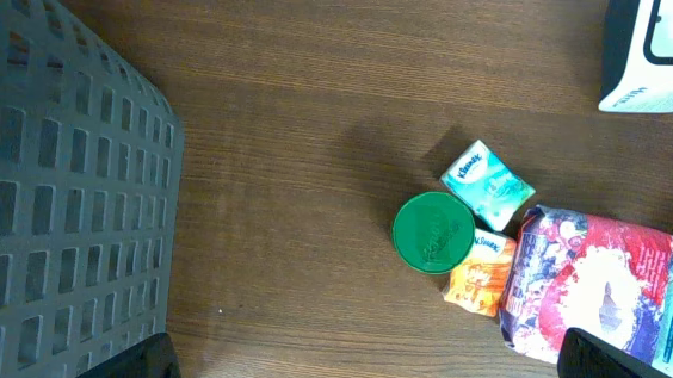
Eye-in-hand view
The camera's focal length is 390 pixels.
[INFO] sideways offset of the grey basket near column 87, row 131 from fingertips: left by 0.185 m
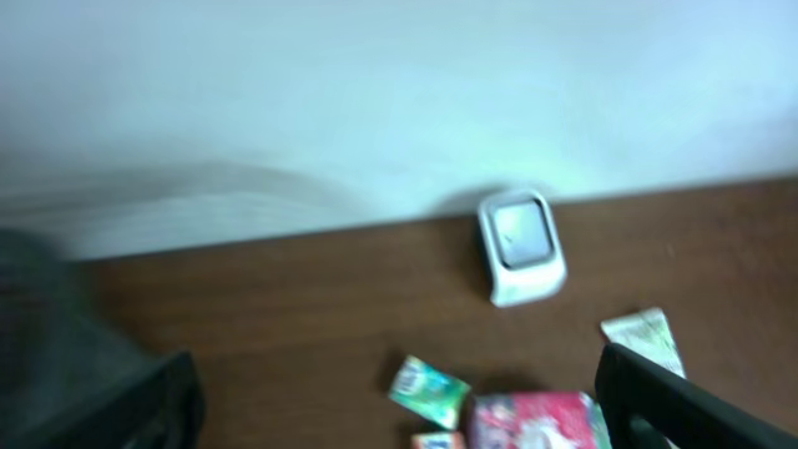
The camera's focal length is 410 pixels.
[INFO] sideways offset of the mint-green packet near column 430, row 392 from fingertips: right by 0.033 m
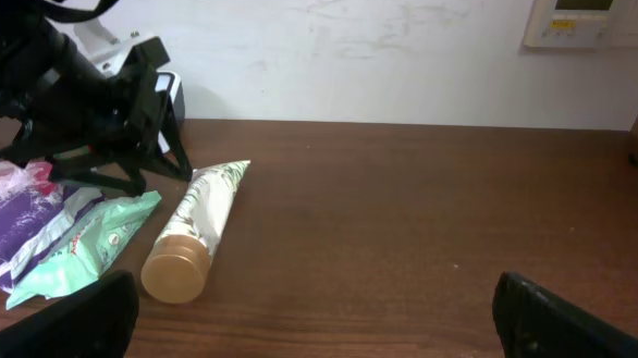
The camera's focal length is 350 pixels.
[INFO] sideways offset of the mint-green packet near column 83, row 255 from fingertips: left by 0.184 m
